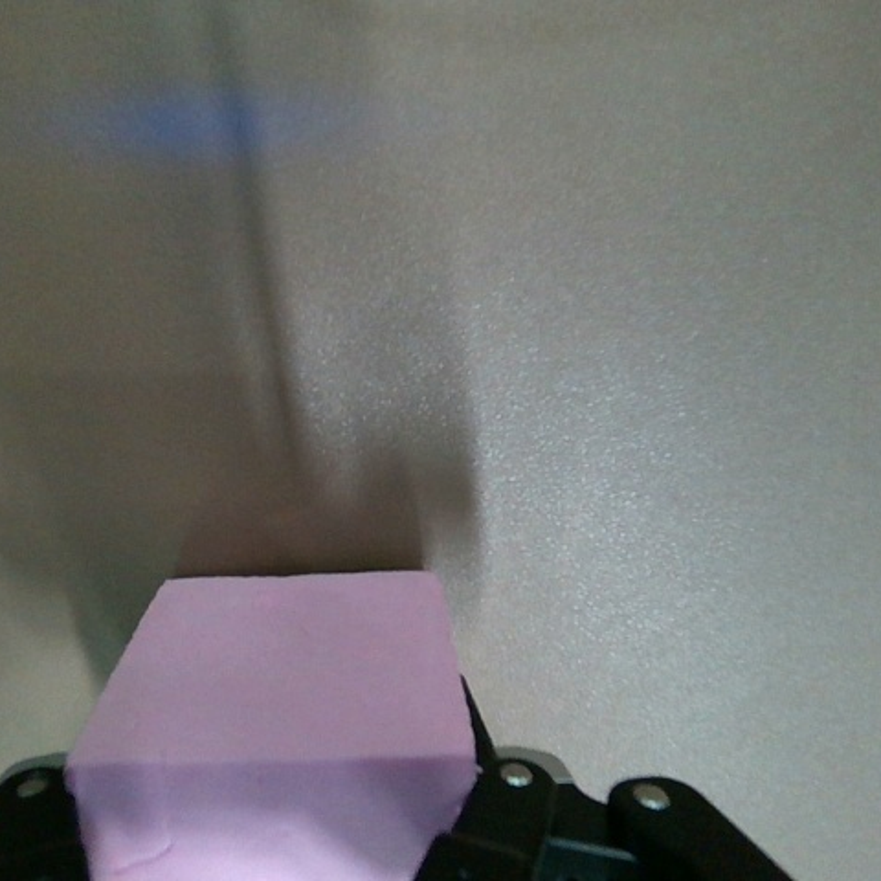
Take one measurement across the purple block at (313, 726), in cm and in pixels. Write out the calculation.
Actual size ≈ 6.2 cm
Endpoints: (87, 726), (468, 726)
Size in the image = 468 − 87 = 381 px
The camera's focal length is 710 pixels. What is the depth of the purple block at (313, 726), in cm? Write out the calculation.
Distance from the camera = focal length × actual size / size in the image = 710 × 6.2 / 381 = 11.6 cm
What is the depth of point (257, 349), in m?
0.158
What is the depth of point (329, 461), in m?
0.163
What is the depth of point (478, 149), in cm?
14.6
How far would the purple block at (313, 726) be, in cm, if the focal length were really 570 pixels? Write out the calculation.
Distance from the camera = focal length × actual size / size in the image = 570 × 6.2 / 381 = 9.3 cm
